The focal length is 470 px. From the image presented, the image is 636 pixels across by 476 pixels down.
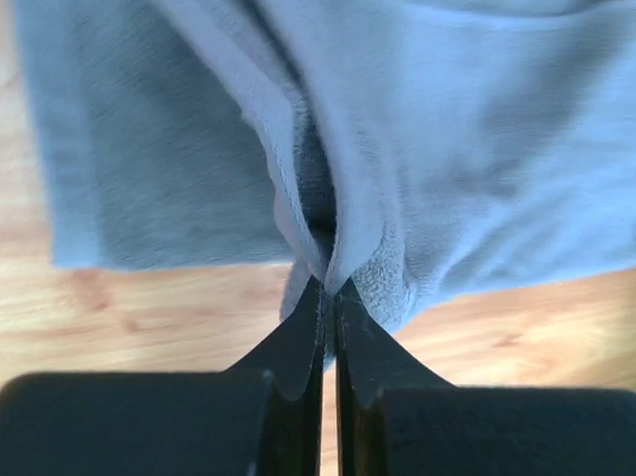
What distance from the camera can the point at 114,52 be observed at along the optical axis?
0.577ft

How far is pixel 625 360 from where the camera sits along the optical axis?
425 millimetres

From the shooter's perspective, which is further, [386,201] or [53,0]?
[386,201]

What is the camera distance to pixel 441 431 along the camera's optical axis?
3.1 centimetres

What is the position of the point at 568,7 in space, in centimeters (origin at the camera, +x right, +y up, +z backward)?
(12.8, 11.8, -22.9)

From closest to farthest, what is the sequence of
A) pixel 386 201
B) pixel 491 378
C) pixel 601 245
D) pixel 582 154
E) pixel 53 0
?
1. pixel 53 0
2. pixel 386 201
3. pixel 582 154
4. pixel 601 245
5. pixel 491 378

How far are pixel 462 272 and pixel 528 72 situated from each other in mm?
117

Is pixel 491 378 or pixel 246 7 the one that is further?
pixel 491 378

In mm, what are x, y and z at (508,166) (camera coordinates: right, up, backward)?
(106, 40, -254)

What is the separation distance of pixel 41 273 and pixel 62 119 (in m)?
0.072

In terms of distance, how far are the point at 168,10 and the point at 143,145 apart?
0.054 m

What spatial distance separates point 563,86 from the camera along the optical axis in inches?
9.61

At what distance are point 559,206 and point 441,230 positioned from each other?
0.085 meters

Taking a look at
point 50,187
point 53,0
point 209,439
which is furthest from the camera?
point 50,187

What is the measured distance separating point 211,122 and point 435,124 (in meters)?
0.112

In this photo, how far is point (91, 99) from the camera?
181 millimetres

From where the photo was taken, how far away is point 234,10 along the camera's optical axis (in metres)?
0.177

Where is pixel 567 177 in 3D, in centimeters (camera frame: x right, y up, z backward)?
(14.8, 3.6, -27.0)

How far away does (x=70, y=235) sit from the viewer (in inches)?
7.92

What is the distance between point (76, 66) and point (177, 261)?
0.304 feet

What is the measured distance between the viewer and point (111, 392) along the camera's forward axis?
1.32 inches

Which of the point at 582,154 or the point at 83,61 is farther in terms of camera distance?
the point at 582,154

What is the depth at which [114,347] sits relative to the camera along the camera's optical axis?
9.44 inches
